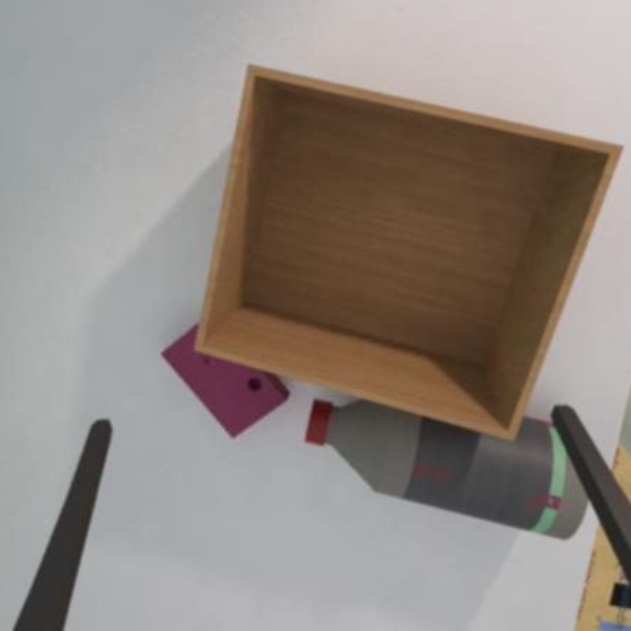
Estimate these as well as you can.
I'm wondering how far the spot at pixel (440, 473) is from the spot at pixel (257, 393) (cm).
13.7
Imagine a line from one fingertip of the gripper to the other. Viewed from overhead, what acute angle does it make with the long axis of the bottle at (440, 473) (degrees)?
11
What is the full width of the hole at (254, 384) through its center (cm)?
1.0
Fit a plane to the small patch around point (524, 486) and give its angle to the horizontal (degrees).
15
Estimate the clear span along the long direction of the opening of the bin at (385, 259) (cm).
16.8
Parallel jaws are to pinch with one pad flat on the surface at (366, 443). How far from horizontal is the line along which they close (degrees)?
54
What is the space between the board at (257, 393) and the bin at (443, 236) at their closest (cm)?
1.4
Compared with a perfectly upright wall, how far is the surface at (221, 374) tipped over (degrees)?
90
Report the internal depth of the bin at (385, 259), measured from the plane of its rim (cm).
9.4
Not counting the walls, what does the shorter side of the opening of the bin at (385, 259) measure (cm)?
14.4
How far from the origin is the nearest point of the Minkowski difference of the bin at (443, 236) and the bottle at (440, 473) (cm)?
1.5
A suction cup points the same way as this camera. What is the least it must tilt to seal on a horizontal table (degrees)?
18
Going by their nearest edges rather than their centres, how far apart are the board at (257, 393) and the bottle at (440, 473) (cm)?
2.0
